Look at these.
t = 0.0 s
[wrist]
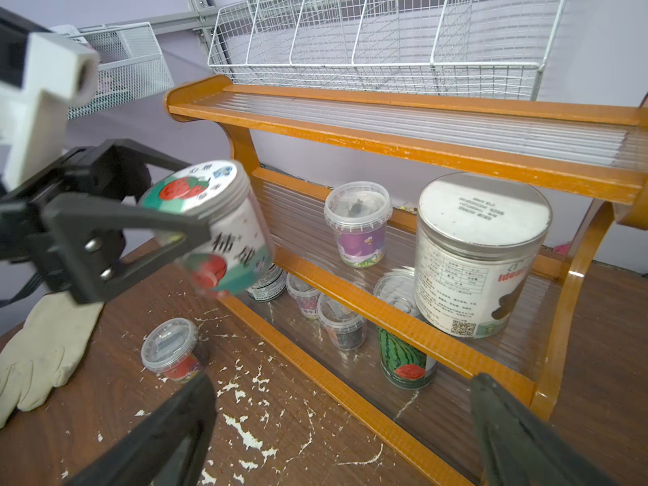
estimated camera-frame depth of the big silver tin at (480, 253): 16.4 cm
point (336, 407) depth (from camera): 34.7 cm
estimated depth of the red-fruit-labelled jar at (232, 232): 20.8 cm
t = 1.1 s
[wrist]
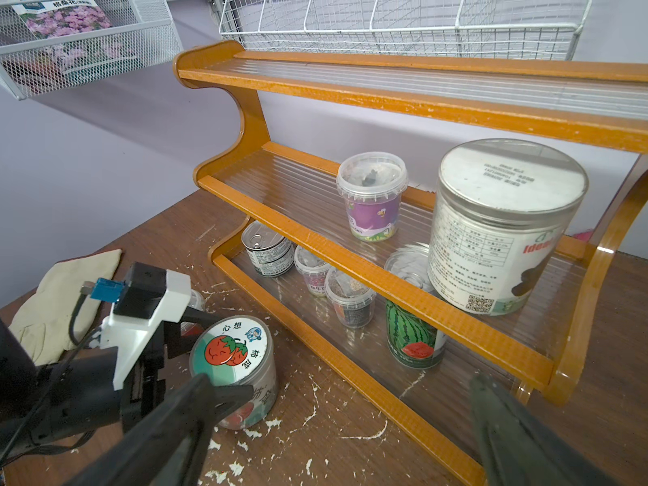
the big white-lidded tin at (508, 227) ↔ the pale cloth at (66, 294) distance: 69.2 cm
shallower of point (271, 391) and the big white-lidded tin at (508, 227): The big white-lidded tin at (508, 227)
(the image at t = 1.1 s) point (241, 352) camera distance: 30.0 cm
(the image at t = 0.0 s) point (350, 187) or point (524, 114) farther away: Point (350, 187)
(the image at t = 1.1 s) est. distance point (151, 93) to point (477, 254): 76.5 cm
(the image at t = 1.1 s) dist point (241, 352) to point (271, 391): 6.4 cm
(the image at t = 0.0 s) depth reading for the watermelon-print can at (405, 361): 29.0 cm
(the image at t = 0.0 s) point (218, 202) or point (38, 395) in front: Point (218, 202)
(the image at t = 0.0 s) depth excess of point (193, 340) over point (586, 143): 23.6 cm
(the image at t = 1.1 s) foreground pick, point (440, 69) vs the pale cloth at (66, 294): Point (440, 69)
